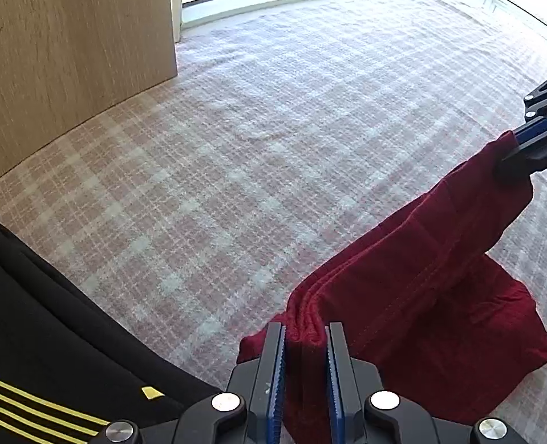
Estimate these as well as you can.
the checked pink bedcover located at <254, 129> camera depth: 32 cm
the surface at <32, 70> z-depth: 24 cm
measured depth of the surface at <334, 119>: 34 cm
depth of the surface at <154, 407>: 15 cm
